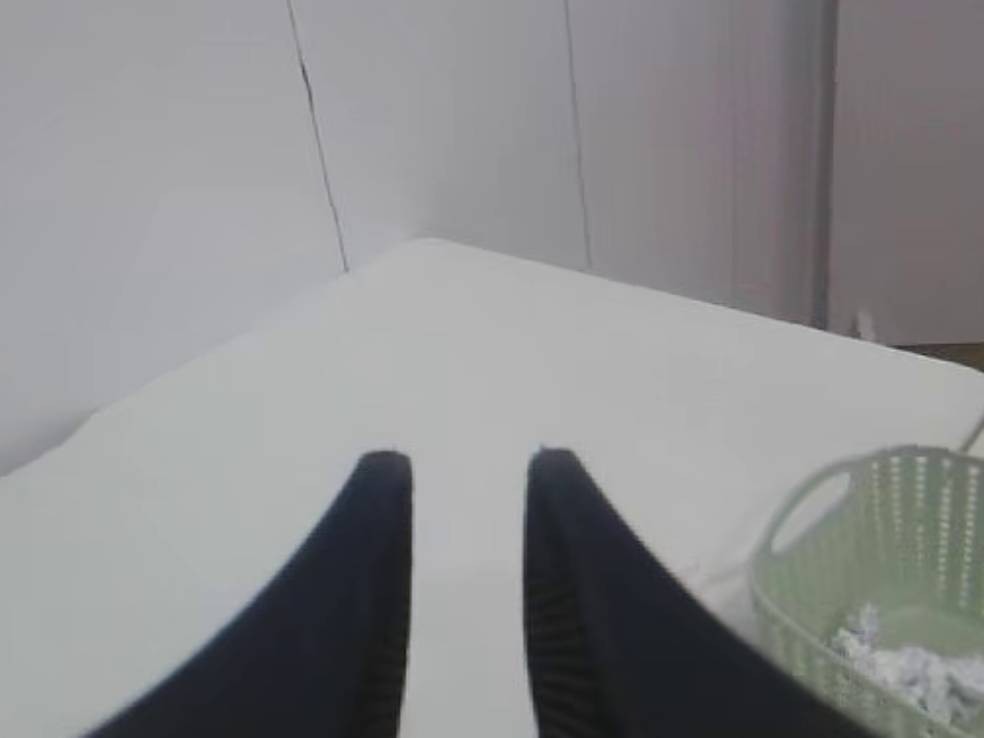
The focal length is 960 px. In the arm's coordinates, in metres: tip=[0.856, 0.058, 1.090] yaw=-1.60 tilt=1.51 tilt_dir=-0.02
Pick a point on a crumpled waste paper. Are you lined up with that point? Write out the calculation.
Crumpled waste paper: pixel (918, 678)
Where the gripper would land, going straight down: below the picture
Gap right in the picture ≈ 0.164 m
Gap up in the picture ≈ 0.204 m
Picture right, in the arm's axes = (cos(yaw), sin(yaw)) = (cos(-1.60), sin(-1.60)) = (-0.029, -1.000)
Picture up, in the arm's axes = (-sin(yaw), cos(yaw)) = (1.000, -0.029)
Move = gap right × picture right + gap up × picture up = 0.164 × (-0.029, -1.000) + 0.204 × (1.000, -0.029) = (0.199, -0.170) m
Target = tip + move = (0.856, 0.058) + (0.199, -0.170) = (1.055, -0.112) m
Distance to move = √(0.199² + (-0.170)²) = 0.262 m
Lined up (within 0.02 m)? 0.262 ≥ 0.02, so no
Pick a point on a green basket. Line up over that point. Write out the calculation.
Green basket: pixel (820, 604)
Where the gripper would land, going straight down: below the picture
Gap right in the picture ≈ 0.145 m
Gap up in the picture ≈ 0.267 m
Picture right, in the arm's axes = (cos(yaw), sin(yaw)) = (cos(-1.60), sin(-1.60)) = (-0.029, -1.000)
Picture up, in the arm's axes = (-sin(yaw), cos(yaw)) = (1.000, -0.029)
Move = gap right × picture right + gap up × picture up = 0.145 × (-0.029, -1.000) + 0.267 × (1.000, -0.029) = (0.263, -0.153) m
Target = tip + move = (0.856, 0.058) + (0.263, -0.153) = (1.119, -0.095) m
Distance to move = √(0.263² + (-0.153)²) = 0.304 m
Lined up before moving (within 0.02 m)? 0.304 ≥ 0.02, so no
